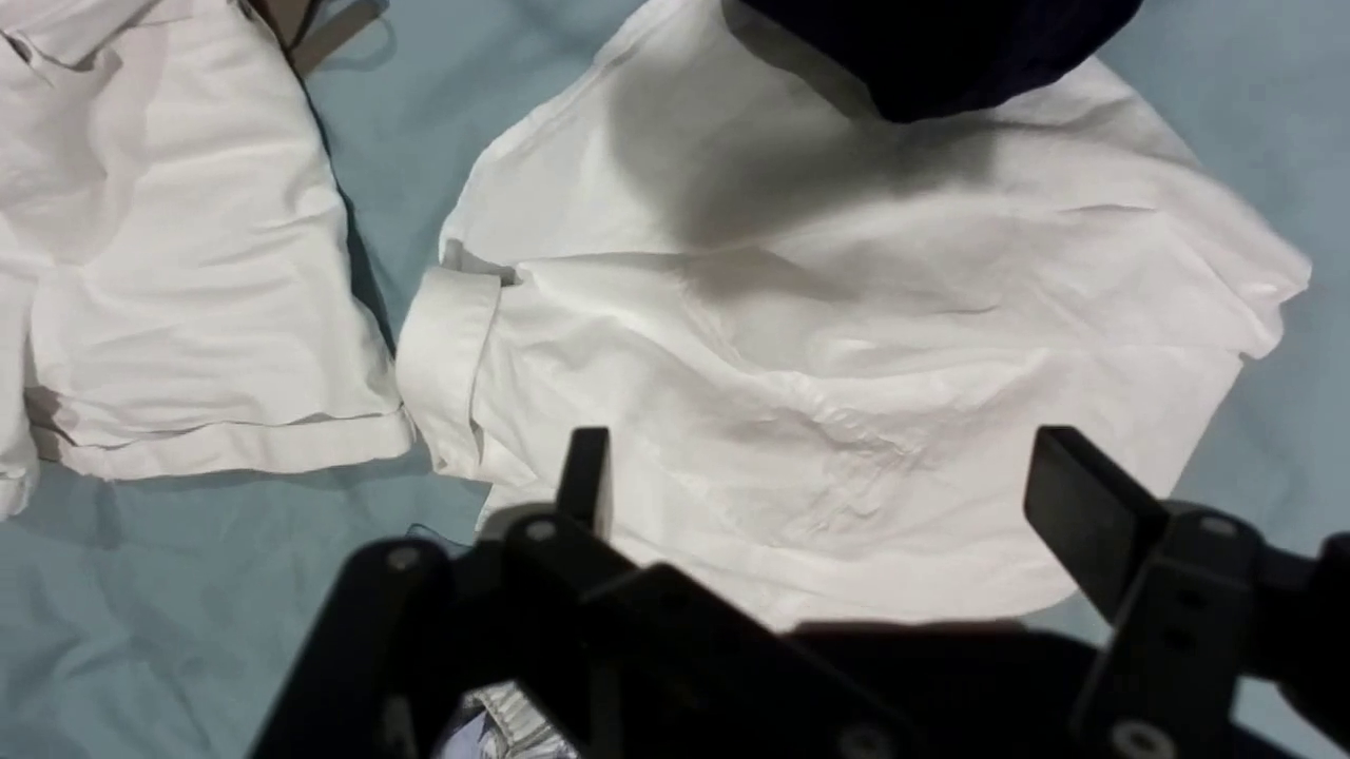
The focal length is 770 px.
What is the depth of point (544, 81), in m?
0.380
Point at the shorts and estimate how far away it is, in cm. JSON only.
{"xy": [200, 242], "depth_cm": 42.0}
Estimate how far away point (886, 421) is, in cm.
36.6
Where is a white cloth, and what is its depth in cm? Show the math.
Pixel: (843, 315)
Opposite edges: (464, 186), (1202, 432)
Size in the image = √((1202 − 464)² + (432 − 186)²) = 778 px
Real size ≈ 38.3 cm
Distance = focal length × real size / size in the image = 770 × 38.3 / 778 = 37.9 cm
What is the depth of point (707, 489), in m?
0.389
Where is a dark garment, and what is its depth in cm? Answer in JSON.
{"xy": [950, 47], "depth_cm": 32.9}
